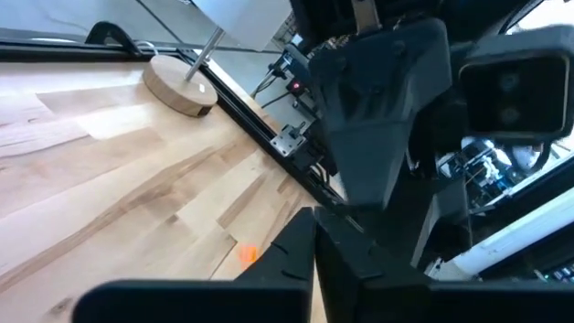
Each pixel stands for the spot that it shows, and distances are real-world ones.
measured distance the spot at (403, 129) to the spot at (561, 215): 432.1 cm
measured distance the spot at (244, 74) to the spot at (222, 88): 273.3 cm
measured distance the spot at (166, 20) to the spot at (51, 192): 317.0 cm
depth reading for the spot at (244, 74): 330.1 cm
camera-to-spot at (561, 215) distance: 319.3 cm
